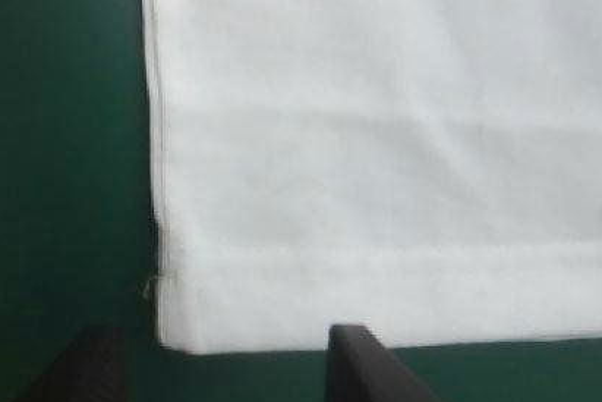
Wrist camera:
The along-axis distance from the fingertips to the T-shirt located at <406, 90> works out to 0.076 meters.
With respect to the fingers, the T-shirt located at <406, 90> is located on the right.
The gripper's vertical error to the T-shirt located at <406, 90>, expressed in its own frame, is 0.030 meters up.
